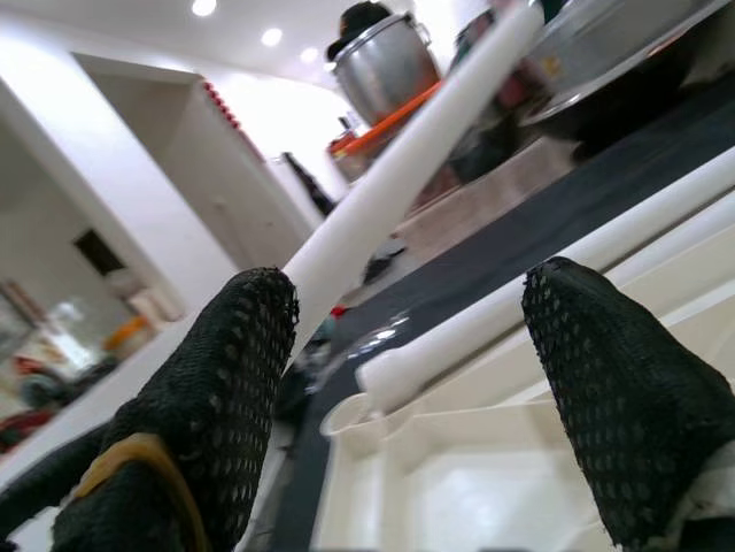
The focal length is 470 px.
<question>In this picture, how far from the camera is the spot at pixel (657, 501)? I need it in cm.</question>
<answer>6.1 cm.</answer>
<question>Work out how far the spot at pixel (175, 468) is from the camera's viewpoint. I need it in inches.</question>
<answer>2.4 in.</answer>
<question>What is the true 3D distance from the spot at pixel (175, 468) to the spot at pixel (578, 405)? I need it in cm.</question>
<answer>6.5 cm.</answer>
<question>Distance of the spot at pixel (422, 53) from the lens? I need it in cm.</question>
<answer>128.0 cm.</answer>
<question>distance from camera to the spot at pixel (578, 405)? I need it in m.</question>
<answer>0.079 m.</answer>
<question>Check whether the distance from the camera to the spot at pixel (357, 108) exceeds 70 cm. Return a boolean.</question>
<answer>True</answer>
